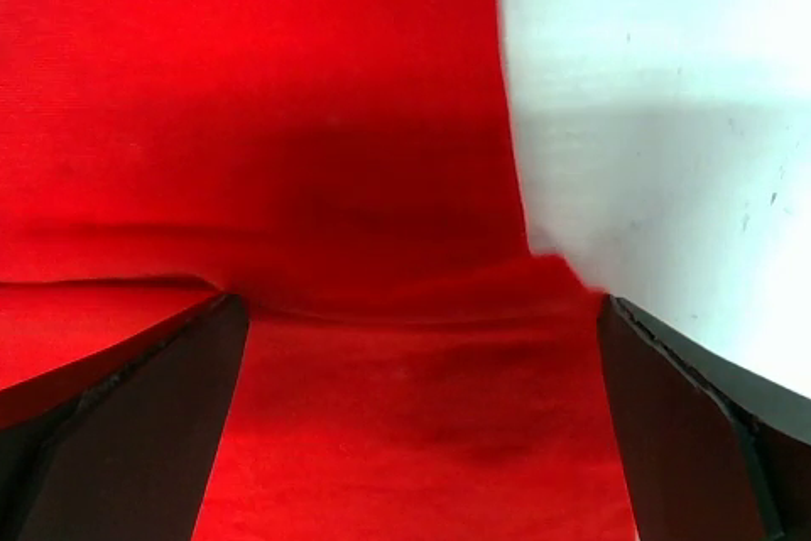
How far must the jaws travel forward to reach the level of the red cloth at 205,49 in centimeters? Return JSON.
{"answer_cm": 2.6}
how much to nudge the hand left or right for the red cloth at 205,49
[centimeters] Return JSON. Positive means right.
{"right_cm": -4.1}
